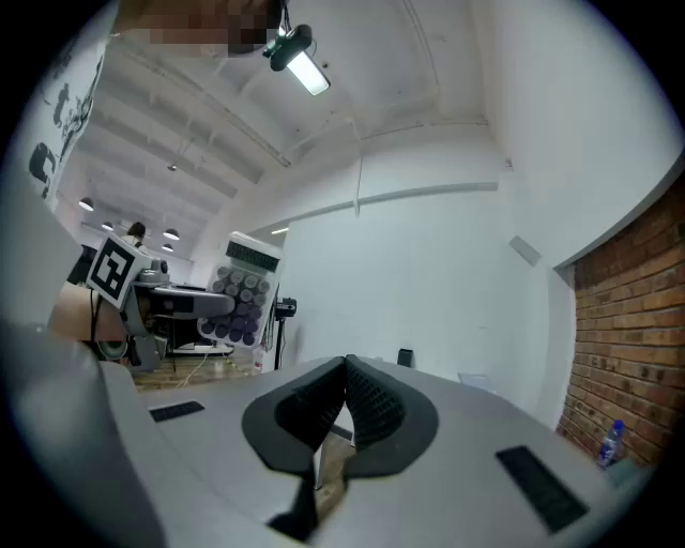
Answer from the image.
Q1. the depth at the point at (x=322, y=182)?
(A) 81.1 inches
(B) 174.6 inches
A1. (A) 81.1 inches

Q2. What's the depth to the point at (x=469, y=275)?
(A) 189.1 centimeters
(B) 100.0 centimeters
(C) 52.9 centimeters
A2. (B) 100.0 centimeters

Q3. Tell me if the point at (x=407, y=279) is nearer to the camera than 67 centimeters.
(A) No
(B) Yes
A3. (A) No

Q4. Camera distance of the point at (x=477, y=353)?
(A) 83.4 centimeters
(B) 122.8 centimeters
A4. (A) 83.4 centimeters

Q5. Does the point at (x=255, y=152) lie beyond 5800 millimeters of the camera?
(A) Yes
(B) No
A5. (B) No

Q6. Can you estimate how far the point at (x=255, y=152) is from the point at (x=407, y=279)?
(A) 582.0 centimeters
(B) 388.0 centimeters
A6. (B) 388.0 centimeters

